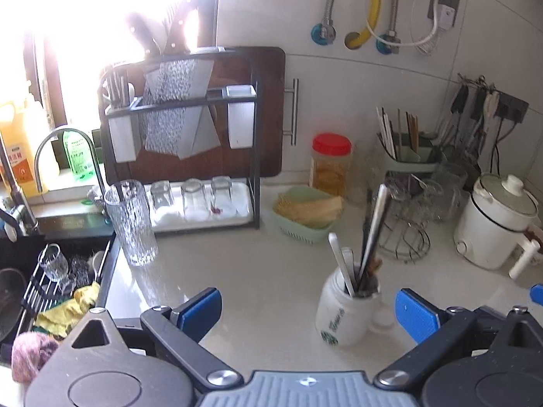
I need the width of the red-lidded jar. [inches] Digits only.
3.4
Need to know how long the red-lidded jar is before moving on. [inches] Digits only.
5.6
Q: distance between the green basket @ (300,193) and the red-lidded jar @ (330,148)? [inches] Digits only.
4.9
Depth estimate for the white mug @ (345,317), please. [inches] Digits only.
15.3
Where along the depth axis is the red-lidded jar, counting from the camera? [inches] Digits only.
24.9
